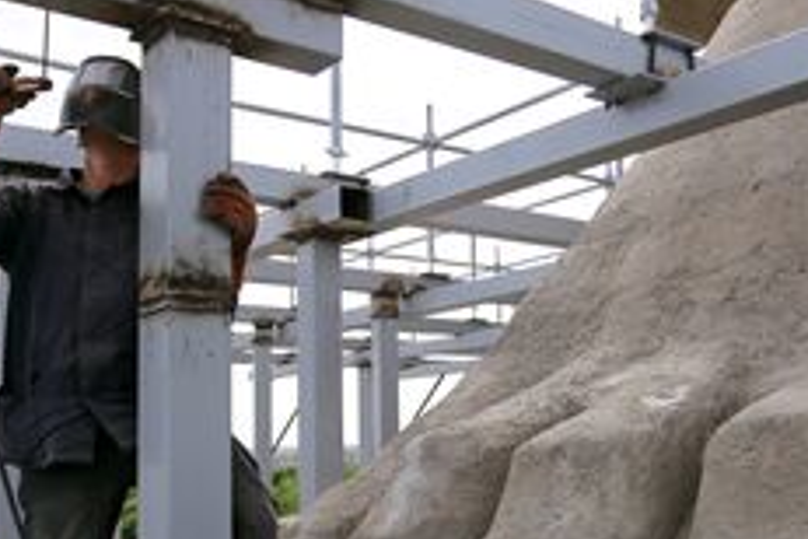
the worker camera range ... 3.0 meters
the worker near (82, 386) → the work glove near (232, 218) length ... 0.6 meters
